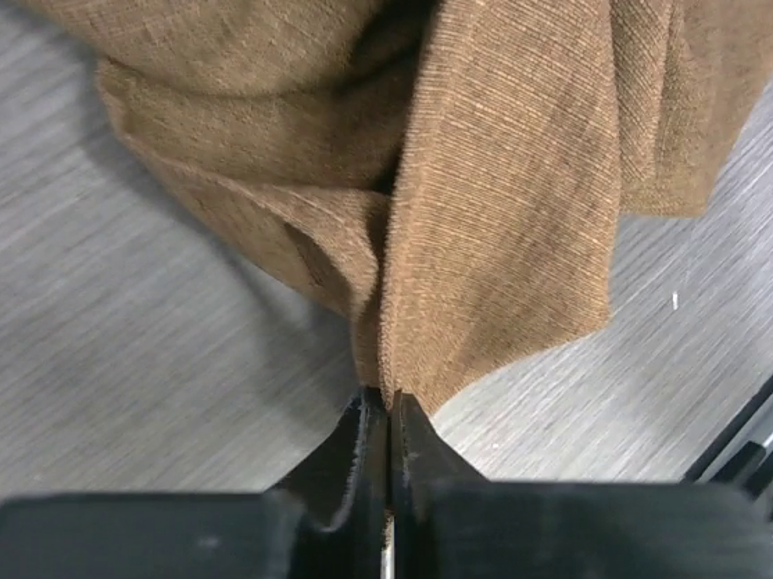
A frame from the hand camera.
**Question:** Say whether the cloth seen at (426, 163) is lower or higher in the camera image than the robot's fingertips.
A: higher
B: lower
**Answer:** A

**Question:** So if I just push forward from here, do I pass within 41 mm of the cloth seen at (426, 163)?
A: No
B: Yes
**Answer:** A

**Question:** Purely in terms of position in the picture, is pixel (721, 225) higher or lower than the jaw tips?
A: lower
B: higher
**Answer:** B

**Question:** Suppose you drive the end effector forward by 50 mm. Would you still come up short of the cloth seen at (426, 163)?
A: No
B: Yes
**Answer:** A

